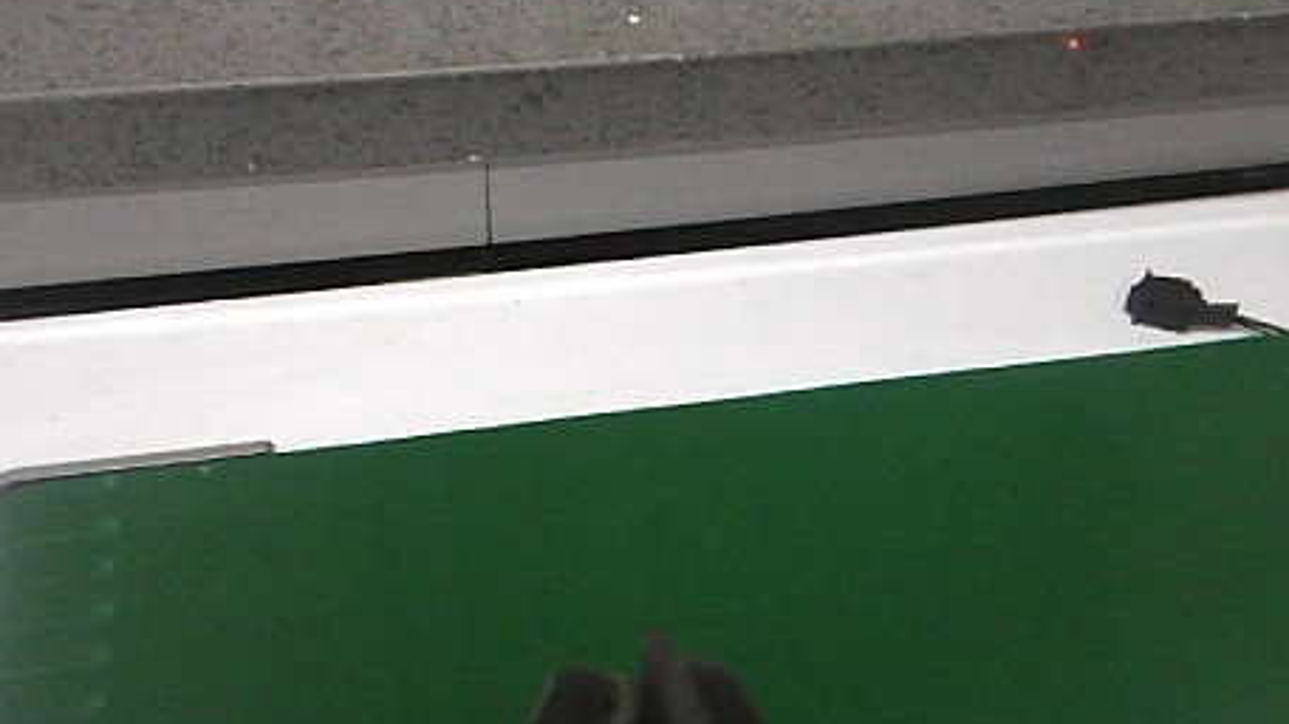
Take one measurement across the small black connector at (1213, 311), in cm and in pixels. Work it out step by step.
Actual size ≈ 6.3 cm
Endpoints: (1130, 295), (1280, 325)
Apparent size = √((1280 − 1130)² + (325 − 295)²) = 153 px
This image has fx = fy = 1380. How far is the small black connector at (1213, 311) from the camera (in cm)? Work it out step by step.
Distance from the camera = focal length × actual size ÷ apparent size = 1380 × 6.3 ÷ 153 = 56.8 cm
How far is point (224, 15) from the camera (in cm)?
53.8
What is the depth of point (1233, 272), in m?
0.597
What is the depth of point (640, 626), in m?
0.362
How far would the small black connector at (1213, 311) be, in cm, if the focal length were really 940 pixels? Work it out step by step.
Distance from the camera = focal length × actual size ÷ apparent size = 940 × 6.3 ÷ 153 = 38.7 cm
